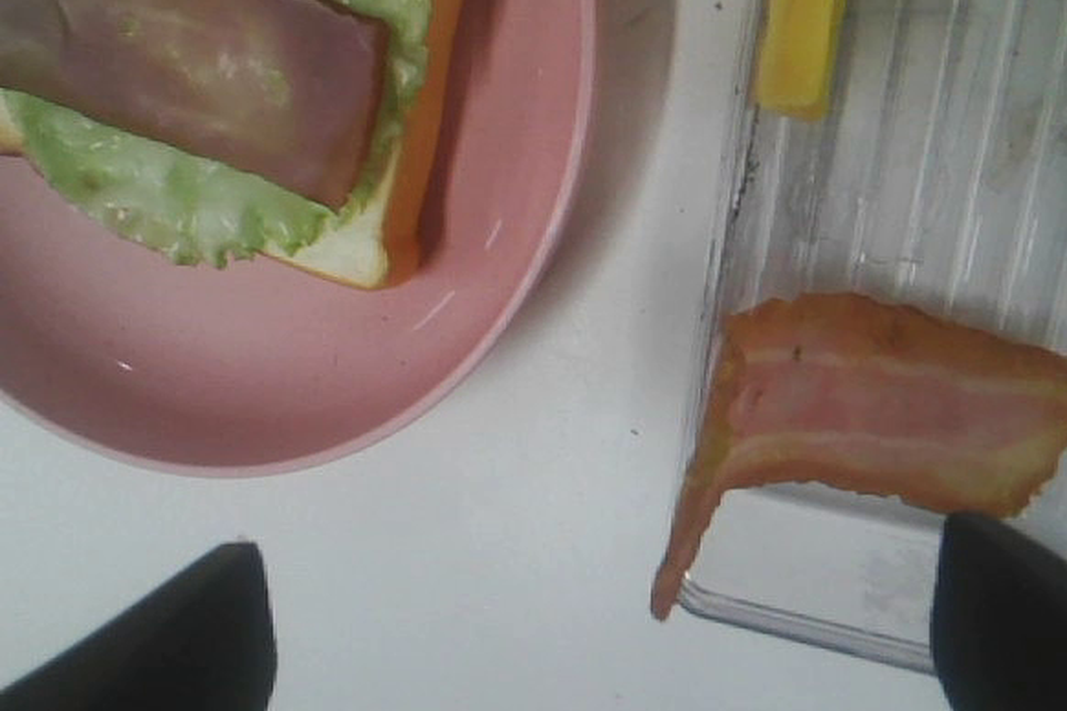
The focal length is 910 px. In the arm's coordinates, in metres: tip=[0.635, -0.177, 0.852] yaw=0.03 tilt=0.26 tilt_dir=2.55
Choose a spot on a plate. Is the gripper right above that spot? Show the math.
Plate: at (246, 369)
Where the gripper would land: (672, 392)
Error right in the image ≈ -0.112 m
Error up in the image ≈ -0.001 m
Image right, in the arm's axes = (cos(yaw), sin(yaw)) = (cos(0.03), sin(0.03)) = (1.000, 0.030)
Image up, in the arm's axes = (-sin(yaw), cos(yaw)) = (-0.030, 1.000)
Move = error right * image right + error up * image up = -0.112 * (1.000, 0.030) + (-0.001) * (-0.030, 1.000) = (-0.112, -0.004) m
Target = tip + move = (0.635, -0.177) + (-0.112, -0.004) = (0.523, -0.181) m
Length of the move = sqrt((-0.112)^2 + (-0.004)^2) = 0.112 m
Lined up (within 0.02 m)? 0.112 >= 0.02, so no
